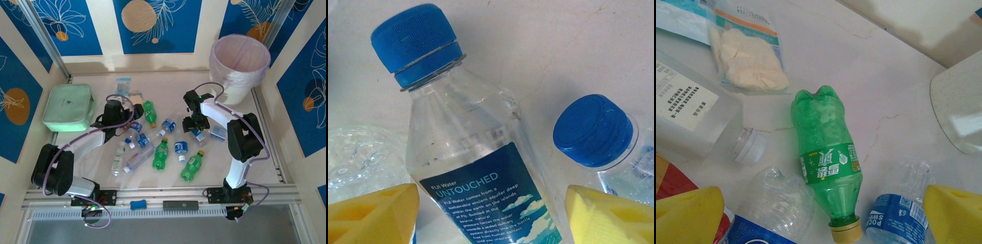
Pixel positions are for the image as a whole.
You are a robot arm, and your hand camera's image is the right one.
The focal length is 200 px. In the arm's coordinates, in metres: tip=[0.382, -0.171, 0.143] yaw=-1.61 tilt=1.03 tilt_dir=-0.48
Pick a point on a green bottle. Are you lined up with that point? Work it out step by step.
Green bottle: at (826, 162)
Where the gripper would land, going straight down: (766, 203)
Offset right in the image: about 0.055 m
Offset up in the image: about 0.036 m
Image right, in the arm's axes = (cos(yaw), sin(yaw)) = (cos(-1.61), sin(-1.61)) = (-0.039, -0.999)
Image up, in the arm's axes = (-sin(yaw), cos(yaw)) = (0.999, -0.039)
Move = offset right * image right + offset up * image up = 0.055 * (-0.039, -0.999) + 0.036 * (0.999, -0.039) = (0.034, -0.056) m
Target = tip + move = (0.382, -0.171) + (0.034, -0.056) = (0.416, -0.227) m
Distance to move = sqrt(0.034^2 + (-0.056)^2) = 0.066 m
Lined up (within 0.02 m)? 0.066 >= 0.02, so no
